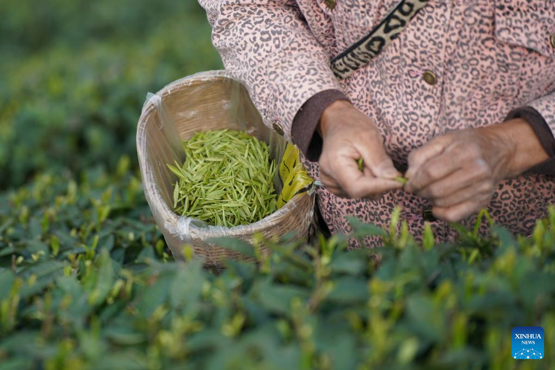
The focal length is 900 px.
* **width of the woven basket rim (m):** 0.22
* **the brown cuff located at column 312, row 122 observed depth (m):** 1.11
